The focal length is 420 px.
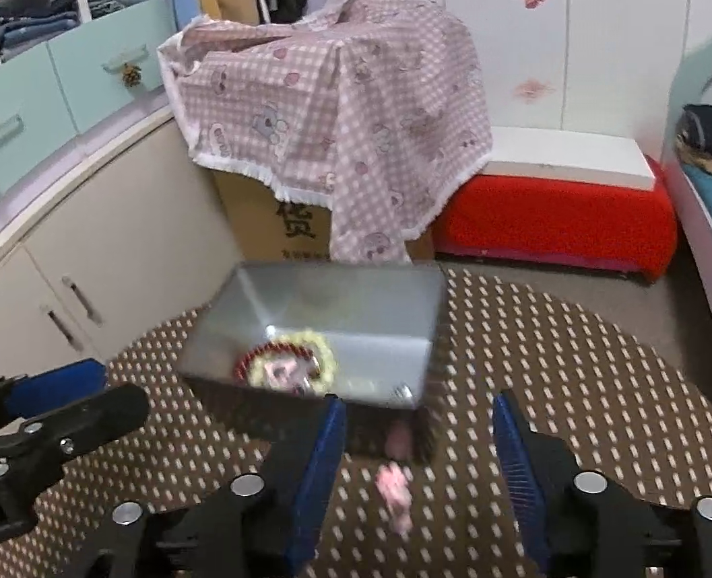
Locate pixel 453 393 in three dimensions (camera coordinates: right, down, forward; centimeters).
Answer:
(6.0, 6.5, 24.7)

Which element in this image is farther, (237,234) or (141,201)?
(237,234)

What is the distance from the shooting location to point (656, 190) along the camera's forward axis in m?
0.963

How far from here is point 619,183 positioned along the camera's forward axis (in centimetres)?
99.9

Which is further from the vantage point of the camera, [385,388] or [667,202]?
[667,202]

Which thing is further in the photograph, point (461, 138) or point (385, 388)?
point (461, 138)

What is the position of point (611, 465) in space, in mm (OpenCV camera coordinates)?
(139, 99, 184)

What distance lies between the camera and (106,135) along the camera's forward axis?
2.610ft

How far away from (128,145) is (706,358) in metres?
1.591

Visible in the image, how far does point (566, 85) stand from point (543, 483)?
1450 millimetres

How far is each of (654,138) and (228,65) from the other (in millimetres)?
1352

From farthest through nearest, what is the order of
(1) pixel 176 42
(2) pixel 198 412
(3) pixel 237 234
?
1. (3) pixel 237 234
2. (1) pixel 176 42
3. (2) pixel 198 412

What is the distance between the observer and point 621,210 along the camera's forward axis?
1010 mm

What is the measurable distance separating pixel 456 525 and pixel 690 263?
1527 millimetres

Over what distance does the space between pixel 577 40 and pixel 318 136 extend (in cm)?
96.8

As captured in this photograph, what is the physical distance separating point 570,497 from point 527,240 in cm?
125.5

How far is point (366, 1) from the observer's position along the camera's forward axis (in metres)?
1.056

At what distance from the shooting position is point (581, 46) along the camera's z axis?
1034mm

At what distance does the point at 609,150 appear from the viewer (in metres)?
1.095

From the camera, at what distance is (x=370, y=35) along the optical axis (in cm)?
70.2

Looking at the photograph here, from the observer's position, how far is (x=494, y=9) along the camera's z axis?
1069 millimetres

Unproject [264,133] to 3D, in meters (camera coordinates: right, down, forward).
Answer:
(-0.195, -0.318, 0.804)

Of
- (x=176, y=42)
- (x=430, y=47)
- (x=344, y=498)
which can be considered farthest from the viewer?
(x=430, y=47)
